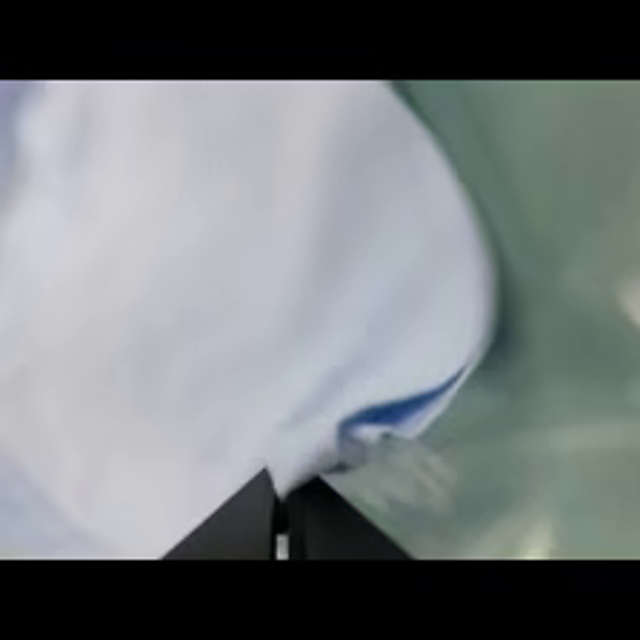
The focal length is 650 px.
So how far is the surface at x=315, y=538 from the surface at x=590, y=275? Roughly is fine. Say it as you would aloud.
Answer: Nine centimetres.
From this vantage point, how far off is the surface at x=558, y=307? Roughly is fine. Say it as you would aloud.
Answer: Sixteen centimetres.
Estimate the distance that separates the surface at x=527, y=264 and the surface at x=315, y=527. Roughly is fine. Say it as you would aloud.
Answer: Eight centimetres.
